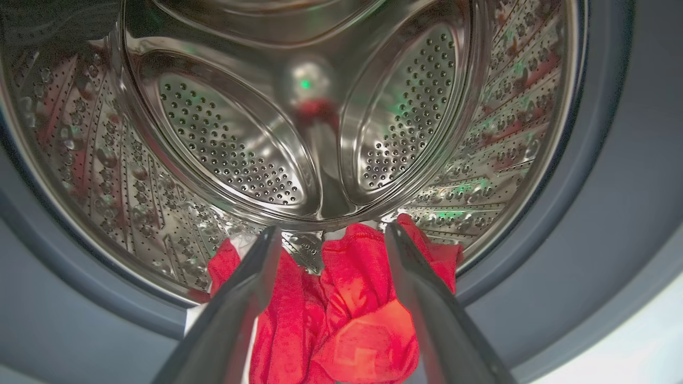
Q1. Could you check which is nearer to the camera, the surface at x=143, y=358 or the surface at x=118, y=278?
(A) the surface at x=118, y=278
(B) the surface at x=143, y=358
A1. (B)

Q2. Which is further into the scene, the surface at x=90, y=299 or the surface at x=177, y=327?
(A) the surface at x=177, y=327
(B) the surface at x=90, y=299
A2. (A)

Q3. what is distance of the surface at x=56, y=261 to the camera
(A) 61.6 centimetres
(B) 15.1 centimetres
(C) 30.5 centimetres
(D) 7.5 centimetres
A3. (B)

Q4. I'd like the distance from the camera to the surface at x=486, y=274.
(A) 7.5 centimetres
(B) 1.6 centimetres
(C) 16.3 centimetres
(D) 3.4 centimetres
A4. (C)

